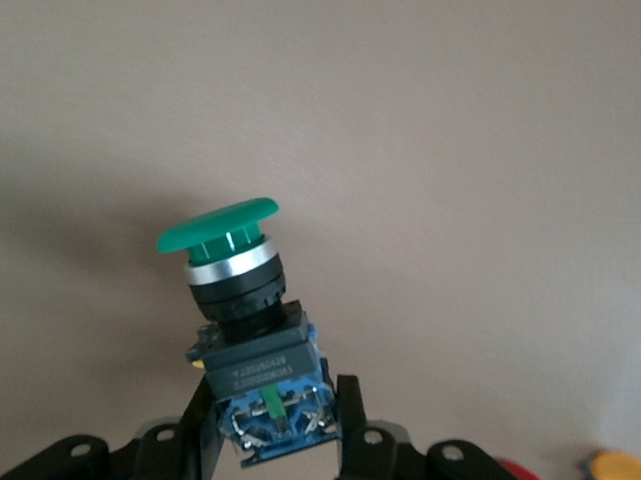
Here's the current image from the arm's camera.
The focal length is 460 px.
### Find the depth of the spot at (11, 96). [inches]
I'd say 8.2 inches.

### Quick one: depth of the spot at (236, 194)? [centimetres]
Roughly 23.4 centimetres.

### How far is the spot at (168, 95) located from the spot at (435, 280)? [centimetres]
It comes to 17.5 centimetres.

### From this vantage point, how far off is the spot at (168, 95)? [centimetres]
22.2 centimetres or so.

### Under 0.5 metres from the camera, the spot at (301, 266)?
Yes.

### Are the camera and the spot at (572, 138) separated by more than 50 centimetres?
No.

